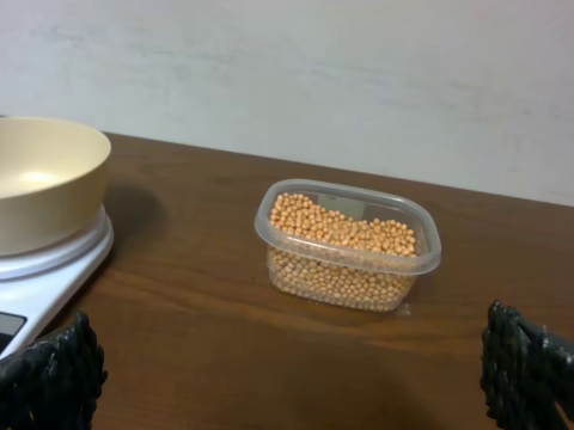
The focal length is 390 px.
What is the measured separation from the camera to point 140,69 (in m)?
0.575

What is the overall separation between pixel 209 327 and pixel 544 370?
10.67 inches

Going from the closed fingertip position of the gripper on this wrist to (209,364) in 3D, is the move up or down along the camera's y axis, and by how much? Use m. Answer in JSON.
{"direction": "down", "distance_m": 0.075}

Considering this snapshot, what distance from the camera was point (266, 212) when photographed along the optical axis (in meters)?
0.334

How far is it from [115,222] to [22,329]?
0.567 ft

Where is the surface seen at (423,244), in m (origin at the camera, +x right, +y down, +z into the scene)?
(0.121, 0.026, 0.344)

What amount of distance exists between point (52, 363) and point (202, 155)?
539 mm

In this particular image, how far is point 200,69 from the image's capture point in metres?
0.567

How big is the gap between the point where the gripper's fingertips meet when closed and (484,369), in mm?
47

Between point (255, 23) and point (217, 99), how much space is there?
12.3 cm

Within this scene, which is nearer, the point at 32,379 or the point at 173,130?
the point at 32,379

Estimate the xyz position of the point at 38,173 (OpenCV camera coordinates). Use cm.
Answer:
(-24.6, -4.1, 38.0)

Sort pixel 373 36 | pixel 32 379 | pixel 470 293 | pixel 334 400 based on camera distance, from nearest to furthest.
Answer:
pixel 32 379, pixel 334 400, pixel 470 293, pixel 373 36

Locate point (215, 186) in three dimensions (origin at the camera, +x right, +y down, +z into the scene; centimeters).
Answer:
(-9.4, -3.7, 51.6)

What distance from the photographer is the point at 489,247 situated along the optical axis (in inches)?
18.56

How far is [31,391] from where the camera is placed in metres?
0.073

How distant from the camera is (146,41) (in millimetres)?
554

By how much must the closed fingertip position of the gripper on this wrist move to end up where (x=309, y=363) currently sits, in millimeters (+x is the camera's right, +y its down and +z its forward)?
(18, 78, 198)

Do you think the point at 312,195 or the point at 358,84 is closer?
the point at 312,195

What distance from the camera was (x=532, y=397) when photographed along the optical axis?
71 millimetres

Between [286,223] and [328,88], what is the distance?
29.8cm

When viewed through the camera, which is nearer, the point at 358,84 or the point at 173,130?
the point at 358,84

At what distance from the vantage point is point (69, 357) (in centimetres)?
8.5

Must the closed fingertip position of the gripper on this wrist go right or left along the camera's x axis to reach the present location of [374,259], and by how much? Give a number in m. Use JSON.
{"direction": "right", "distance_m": 0.068}

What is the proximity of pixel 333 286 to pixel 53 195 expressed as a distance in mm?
227

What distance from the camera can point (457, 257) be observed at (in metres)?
0.443

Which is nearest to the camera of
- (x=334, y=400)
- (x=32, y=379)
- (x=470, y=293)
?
(x=32, y=379)
